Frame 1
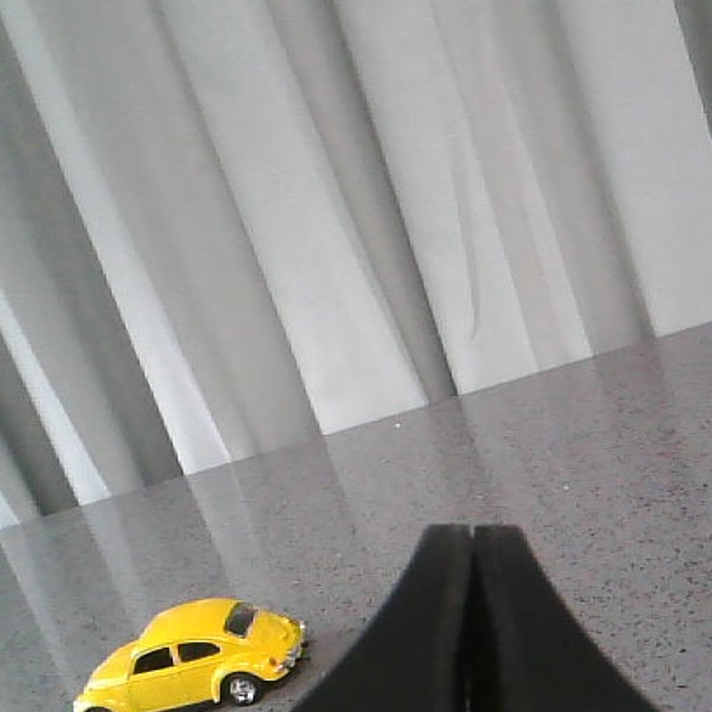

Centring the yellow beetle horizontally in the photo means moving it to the right.
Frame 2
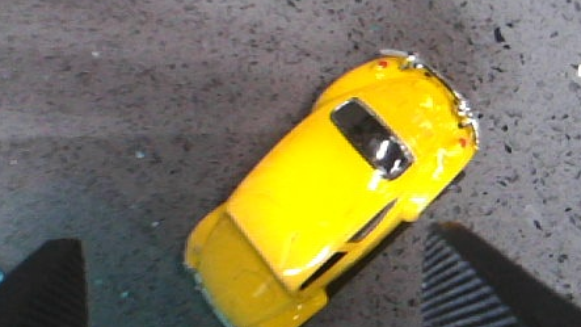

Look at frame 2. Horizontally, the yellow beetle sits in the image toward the right.
